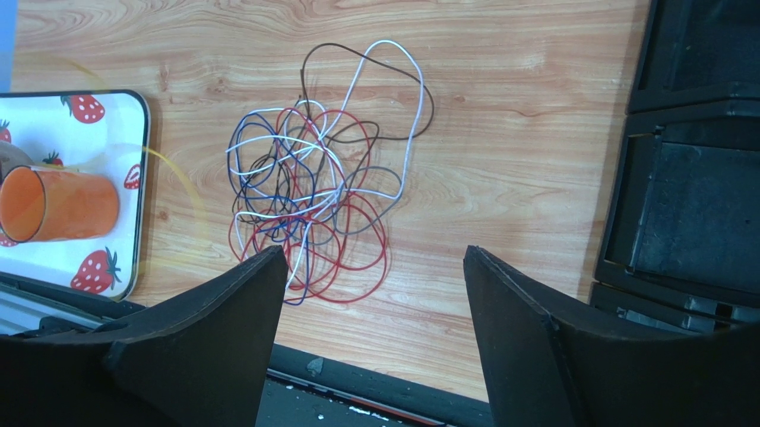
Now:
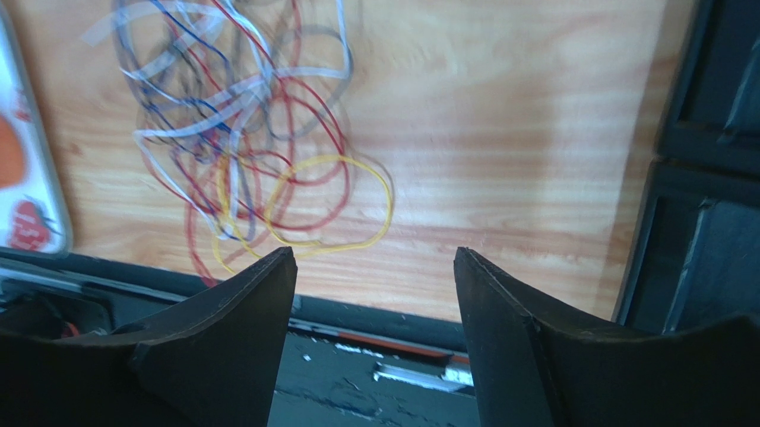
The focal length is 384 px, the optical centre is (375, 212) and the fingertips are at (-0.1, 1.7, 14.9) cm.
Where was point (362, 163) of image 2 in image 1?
[396, 259]
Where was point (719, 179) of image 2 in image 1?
[626, 296]
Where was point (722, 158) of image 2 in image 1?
[628, 284]
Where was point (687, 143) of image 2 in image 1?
[609, 273]
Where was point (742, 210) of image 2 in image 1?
[640, 317]
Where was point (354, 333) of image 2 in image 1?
[365, 400]
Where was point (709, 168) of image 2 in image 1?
[621, 289]
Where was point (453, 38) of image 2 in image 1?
[471, 187]
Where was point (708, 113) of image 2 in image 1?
[620, 257]
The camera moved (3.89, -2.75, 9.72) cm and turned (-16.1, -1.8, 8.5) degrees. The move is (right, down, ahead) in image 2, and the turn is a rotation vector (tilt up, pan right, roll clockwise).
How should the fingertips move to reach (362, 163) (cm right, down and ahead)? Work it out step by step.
In image 1: (396, 259)
Lens distortion: small
Corrected for the turn = (396, 259) rotated by (16.1, 1.8, -8.5) degrees = (407, 146)
Parallax in x = 407 - 362 = 45 px
Pixels from centre = 407 - 375 = 32 px
Depth = (focal length * move right - pixels from centre * move ahead) / parallax = (384 * 3.89 - 32 * 9.72) / 45 = (1493.76 - 311.04) / 45 = 1182.72 / 45 = 26.3 cm
Right of the camera = (x - centre x) * depth / focal length = (362 - 375) * 26.3 / 384 = -0.9 cm
Down from the camera = (y - centre y) * depth / focal length = (163 - 212) * 26.3 / 384 = -3.4 cm
Offset = (right, down, depth) - fingertips = (-0.9, -3.4, 26.3) - (-0.1, 1.7, 14.9) = (-0.8, -5.1, 11.4) cm
If I closed now, would that point be between the fingertips? no
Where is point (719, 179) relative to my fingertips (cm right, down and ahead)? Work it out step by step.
In image 1: (626, 296)
Lens distortion: small
Corrected for the turn = (626, 296) rotated by (16.1, 1.8, -8.5) degrees = (643, 148)
Parallax in x = 643 - 719 = -76 px
Pixels from centre = 643 - 375 = 268 px
Depth = (focal length * move right - pixels from centre * move ahead) / parallax = (384 * 3.89 - 268 * 9.72) / (-76) = (1493.76 - 2604.96) / (-76) = -1111.2 / (-76) = 14.6 cm
Right of the camera ≈ 13.3 cm
Down from the camera ≈ -1.3 cm
Offset = (right, down, depth) - fingertips = (13.3, -1.3, 14.6) - (-0.1, 1.7, 14.9) = (13.4, -3.0, -0.3) cm
If I closed now, would that point be between the fingertips? no
